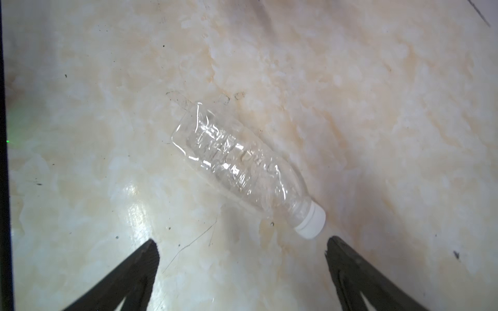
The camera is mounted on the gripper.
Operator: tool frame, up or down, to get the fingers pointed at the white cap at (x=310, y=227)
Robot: Down.
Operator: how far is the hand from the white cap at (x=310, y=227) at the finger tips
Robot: Approximately 4.7 inches.
